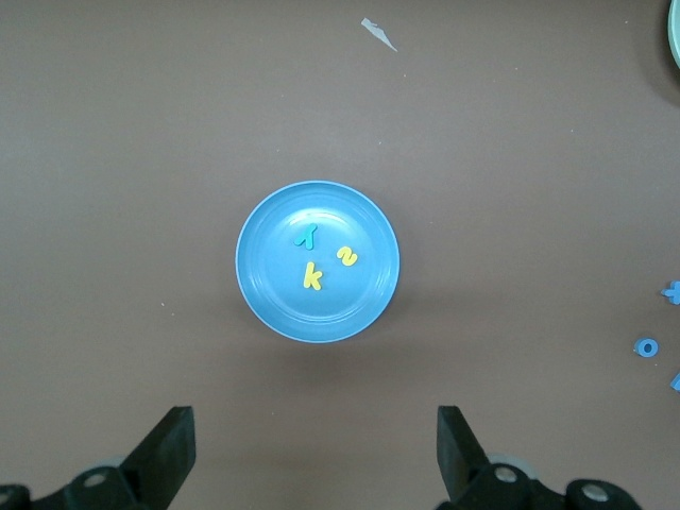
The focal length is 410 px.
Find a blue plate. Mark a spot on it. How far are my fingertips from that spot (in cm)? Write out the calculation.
Where the fingertips would meet: at (317, 415), depth ≈ 16.4 cm
Blue plate: at (317, 250), depth ≈ 51.4 cm
Forward = object depth - fingertip depth = 51.4 - 16.4 = 35.0 cm
Right of the fingertips ≈ -2.2 cm
Down from the fingertips ≈ -7.4 cm
Straight-line distance = √(forward² + right² + down²) = √(35.0² + (-2.2)² + (-7.4)²) = 35.8 cm
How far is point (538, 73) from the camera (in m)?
0.494
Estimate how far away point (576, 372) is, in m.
0.534
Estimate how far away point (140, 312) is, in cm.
53.1
